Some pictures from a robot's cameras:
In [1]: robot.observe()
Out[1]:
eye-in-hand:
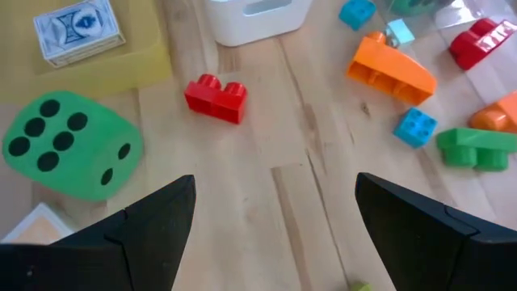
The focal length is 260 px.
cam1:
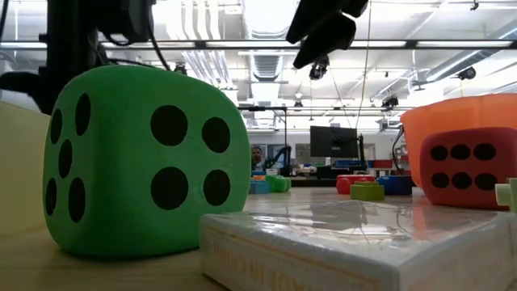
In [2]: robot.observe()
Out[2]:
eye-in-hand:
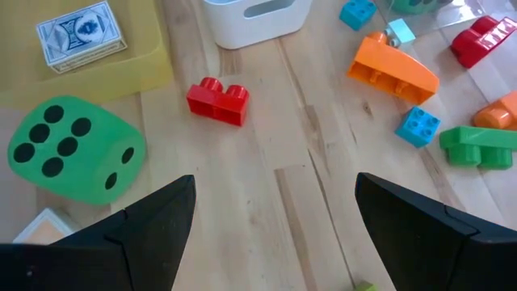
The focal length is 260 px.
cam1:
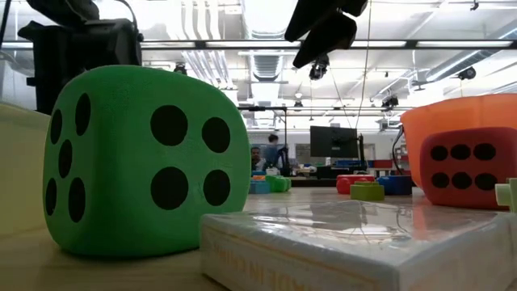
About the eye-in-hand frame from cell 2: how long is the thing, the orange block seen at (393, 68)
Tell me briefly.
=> Around 96 mm long.
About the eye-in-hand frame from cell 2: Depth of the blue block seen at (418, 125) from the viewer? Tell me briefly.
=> I'd estimate 282 mm.
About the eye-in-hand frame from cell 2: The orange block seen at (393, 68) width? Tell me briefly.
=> Around 47 mm, I'd say.
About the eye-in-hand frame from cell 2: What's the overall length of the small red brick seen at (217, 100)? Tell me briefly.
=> Somewhere around 64 mm.
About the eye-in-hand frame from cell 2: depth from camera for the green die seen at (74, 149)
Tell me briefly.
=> Estimated at 214 mm.
